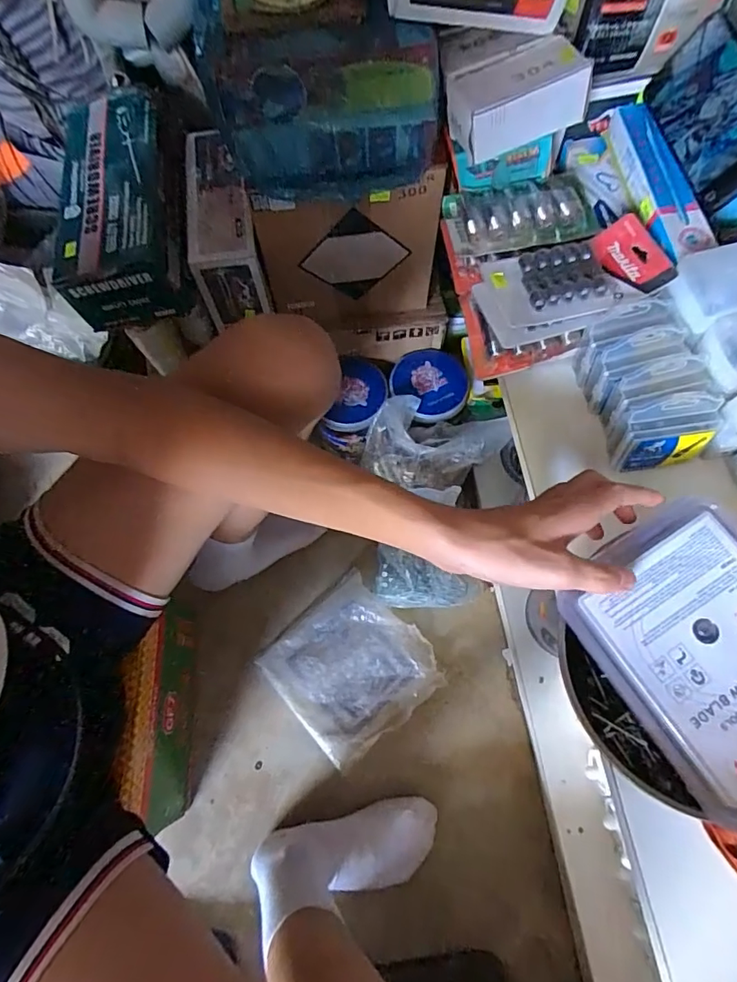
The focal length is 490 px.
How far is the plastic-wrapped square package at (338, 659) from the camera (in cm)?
71.5
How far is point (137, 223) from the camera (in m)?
0.54
